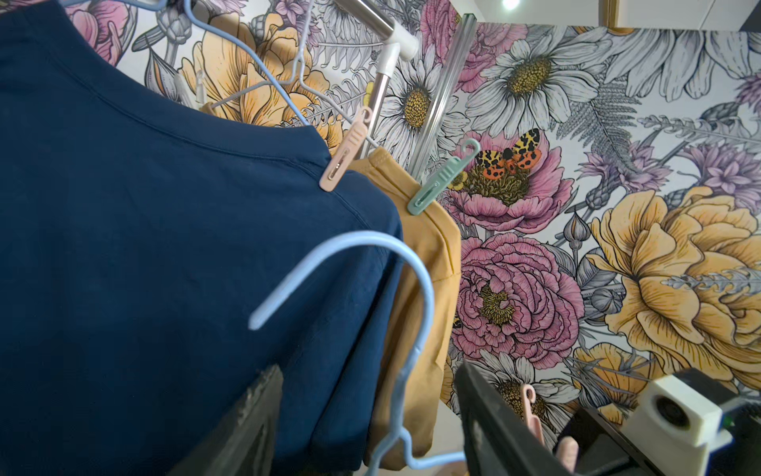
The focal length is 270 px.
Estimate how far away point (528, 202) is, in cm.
67.1
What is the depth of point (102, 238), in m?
0.216
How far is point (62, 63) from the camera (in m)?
0.186
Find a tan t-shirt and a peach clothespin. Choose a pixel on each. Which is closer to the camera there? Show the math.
Tan t-shirt: at (432, 232), depth ~ 24.4 cm
Peach clothespin: at (355, 136), depth ~ 21.0 cm
Compare the depths: 21.0 < 24.4
Answer: peach clothespin
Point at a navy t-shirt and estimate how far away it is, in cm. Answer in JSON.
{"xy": [165, 207], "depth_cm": 22.0}
